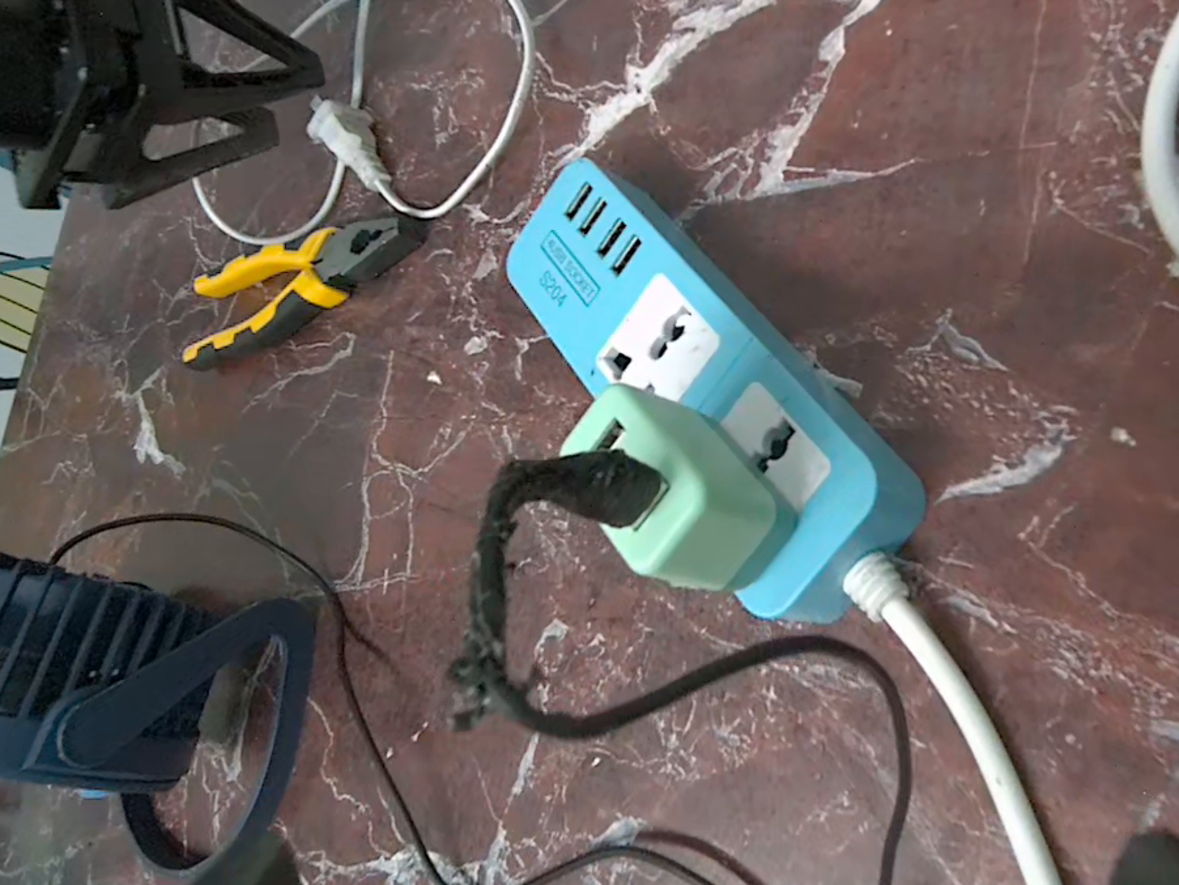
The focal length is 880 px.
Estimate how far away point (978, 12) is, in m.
0.260
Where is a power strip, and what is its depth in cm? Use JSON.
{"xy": [639, 307], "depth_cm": 27.1}
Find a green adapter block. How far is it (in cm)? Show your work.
Position in the image: (718, 526)
Edges: (592, 407), (745, 575)
Apparent size = √((745 − 592)² + (575 − 407)²) = 227 px
True size ≈ 5.2 cm
Distance = focal length × true size ÷ apparent size = 880 × 5.2 ÷ 227 = 20.2 cm
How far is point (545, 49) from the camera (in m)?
0.373
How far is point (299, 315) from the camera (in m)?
0.422
